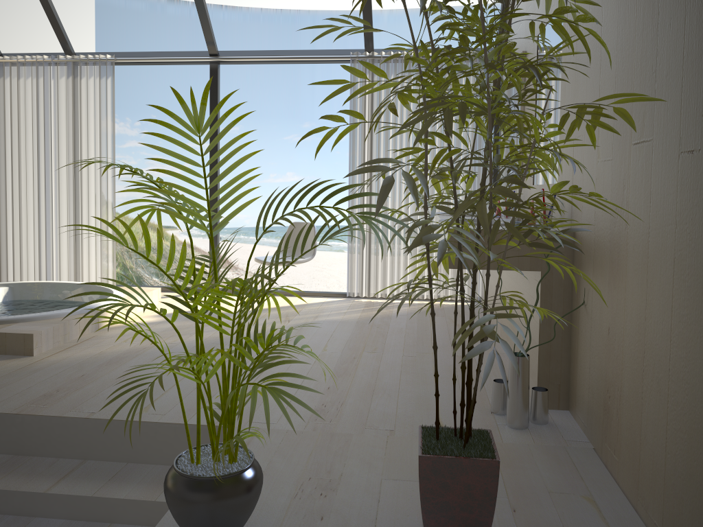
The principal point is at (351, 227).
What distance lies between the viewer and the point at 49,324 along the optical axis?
3548 mm

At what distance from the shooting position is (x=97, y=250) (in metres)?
5.44

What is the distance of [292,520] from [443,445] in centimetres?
50

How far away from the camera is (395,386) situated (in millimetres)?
2904

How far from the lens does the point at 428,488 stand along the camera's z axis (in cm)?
153

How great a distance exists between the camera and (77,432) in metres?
2.45

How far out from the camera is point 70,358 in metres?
3.30

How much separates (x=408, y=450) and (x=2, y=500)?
4.86 feet

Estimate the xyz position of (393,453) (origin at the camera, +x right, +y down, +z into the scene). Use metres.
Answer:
(0.15, 0.80, 2.15)

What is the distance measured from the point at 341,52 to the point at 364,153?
0.91m

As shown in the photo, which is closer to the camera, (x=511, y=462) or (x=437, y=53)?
(x=437, y=53)

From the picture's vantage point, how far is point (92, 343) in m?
3.63

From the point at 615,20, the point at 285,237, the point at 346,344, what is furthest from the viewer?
the point at 285,237

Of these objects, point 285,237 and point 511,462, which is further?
point 285,237

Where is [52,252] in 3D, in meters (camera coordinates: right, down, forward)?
(-2.73, 0.23, 5.55)

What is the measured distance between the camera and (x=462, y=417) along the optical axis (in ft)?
5.27

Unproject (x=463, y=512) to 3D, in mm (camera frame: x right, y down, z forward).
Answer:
(280, 717, 1528)

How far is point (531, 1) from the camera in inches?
147

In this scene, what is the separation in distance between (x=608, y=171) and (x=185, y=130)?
1395cm

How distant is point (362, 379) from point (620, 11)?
6.43 feet

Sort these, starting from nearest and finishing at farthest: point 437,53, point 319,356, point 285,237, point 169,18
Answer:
point 437,53 < point 319,356 < point 285,237 < point 169,18

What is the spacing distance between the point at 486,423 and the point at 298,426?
2.49 ft

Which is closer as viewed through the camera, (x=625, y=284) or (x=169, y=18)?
(x=625, y=284)
